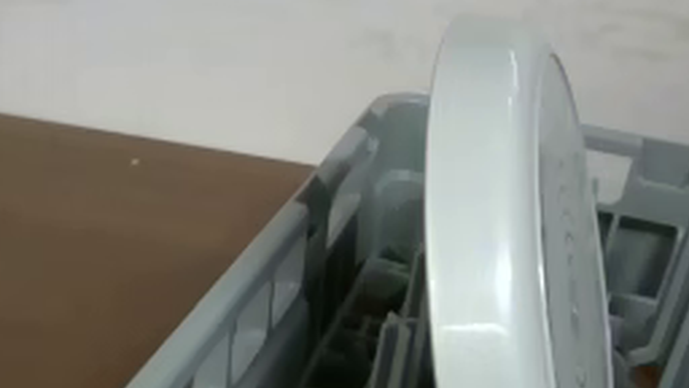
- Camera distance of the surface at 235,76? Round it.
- approx. 25 inches
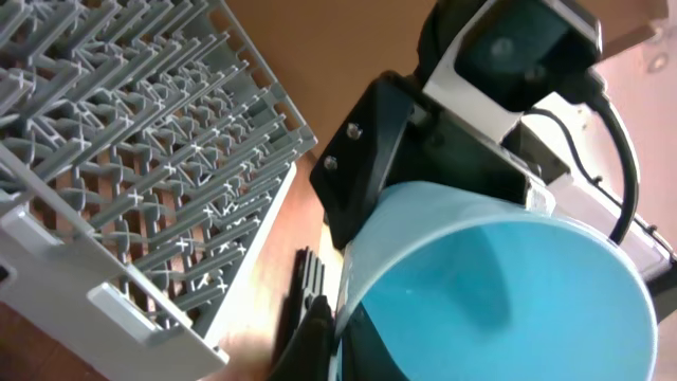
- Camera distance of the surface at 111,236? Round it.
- approx. 12 inches
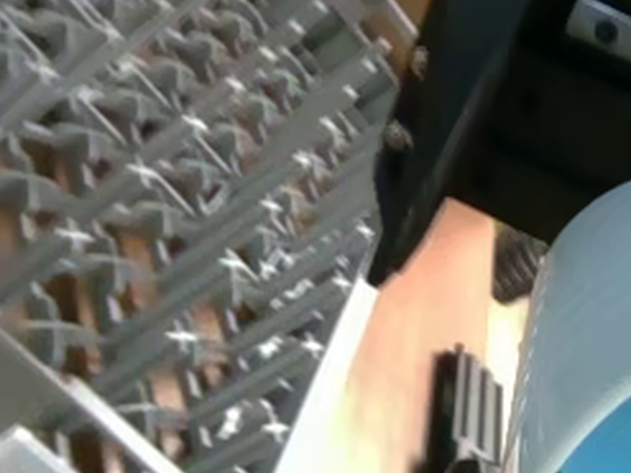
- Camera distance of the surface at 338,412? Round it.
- approx. 21 inches
